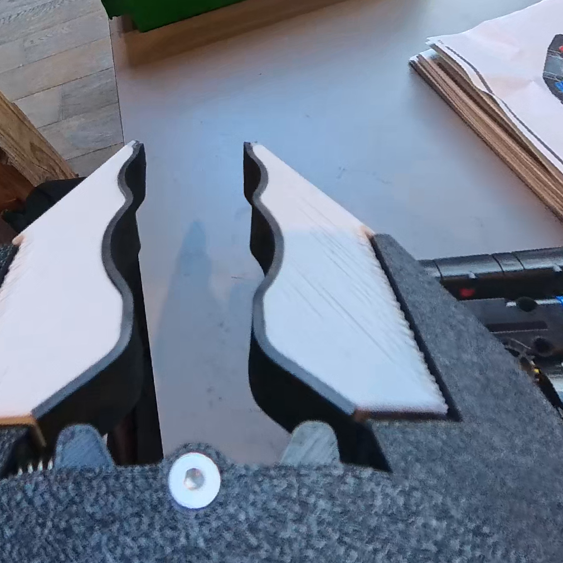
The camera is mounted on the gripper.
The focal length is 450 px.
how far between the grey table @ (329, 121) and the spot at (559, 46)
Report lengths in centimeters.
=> 14.6
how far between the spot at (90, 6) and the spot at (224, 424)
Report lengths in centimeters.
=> 171.4
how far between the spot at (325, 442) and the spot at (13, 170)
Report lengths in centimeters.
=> 95.1
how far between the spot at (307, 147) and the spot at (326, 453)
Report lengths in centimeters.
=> 26.6
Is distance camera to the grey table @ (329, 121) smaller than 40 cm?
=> yes
